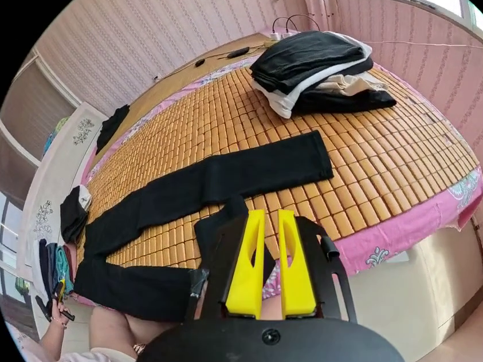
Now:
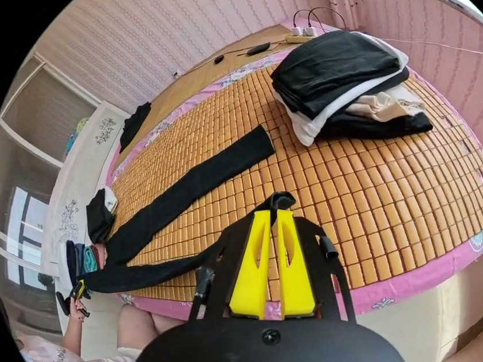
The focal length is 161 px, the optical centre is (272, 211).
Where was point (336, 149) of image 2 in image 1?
[309, 121]
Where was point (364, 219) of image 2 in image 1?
[341, 172]
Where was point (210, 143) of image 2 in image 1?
[189, 129]
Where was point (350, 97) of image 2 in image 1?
[320, 76]
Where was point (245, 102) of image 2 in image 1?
[224, 93]
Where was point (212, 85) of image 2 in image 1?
[192, 84]
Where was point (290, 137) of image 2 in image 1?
[266, 116]
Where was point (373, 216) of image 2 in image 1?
[350, 169]
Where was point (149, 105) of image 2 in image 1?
[127, 107]
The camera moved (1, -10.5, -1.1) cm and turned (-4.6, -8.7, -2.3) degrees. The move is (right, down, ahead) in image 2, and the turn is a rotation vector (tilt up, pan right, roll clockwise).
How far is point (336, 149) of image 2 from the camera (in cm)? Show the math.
In image 1: (309, 121)
Lens distortion: too large to triangulate
Depth ≈ 32.6 cm
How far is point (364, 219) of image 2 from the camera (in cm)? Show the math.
In image 1: (341, 172)
Lens distortion: too large to triangulate
Depth ≈ 26.9 cm
